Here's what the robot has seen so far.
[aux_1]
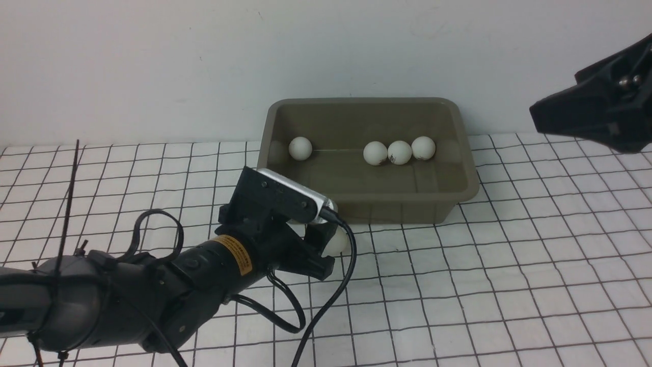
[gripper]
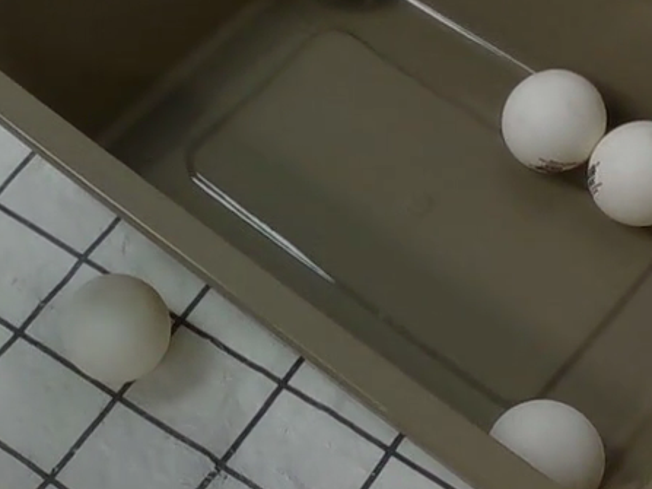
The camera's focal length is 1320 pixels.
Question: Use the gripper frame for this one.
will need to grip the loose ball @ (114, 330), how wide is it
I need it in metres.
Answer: About 0.041 m.

